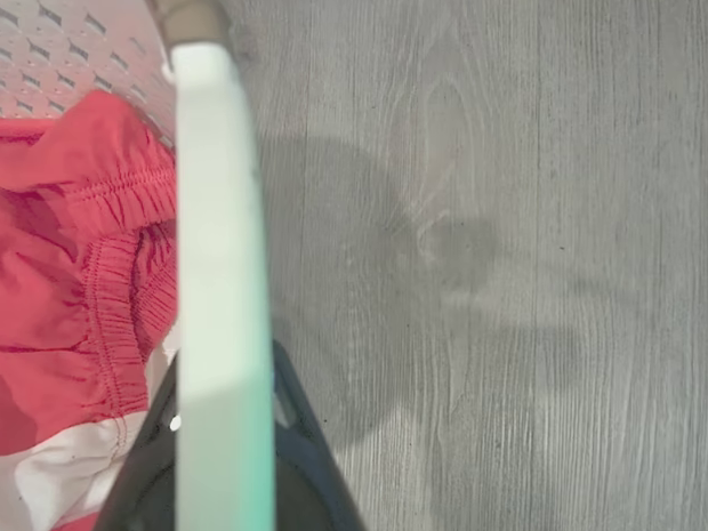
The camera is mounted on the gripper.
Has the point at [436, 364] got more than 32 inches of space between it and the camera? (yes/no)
No
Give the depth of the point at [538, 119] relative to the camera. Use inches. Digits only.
19.0
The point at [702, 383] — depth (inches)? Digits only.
18.0
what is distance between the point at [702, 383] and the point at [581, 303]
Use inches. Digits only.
3.7
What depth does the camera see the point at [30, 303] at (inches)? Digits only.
6.1
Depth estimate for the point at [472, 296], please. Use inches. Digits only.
18.4
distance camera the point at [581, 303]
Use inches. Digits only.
18.3
